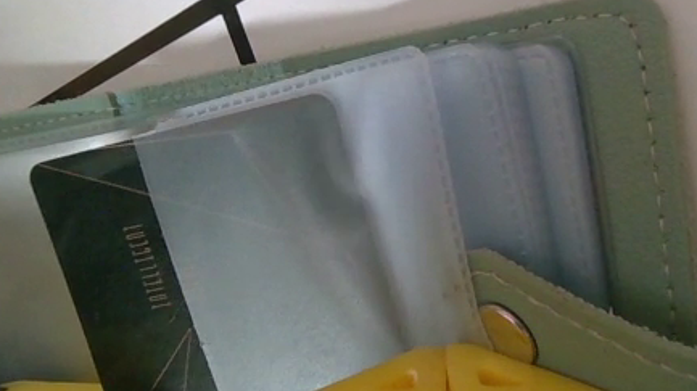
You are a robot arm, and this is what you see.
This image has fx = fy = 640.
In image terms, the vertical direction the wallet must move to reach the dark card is down.
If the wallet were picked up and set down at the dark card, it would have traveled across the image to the left.
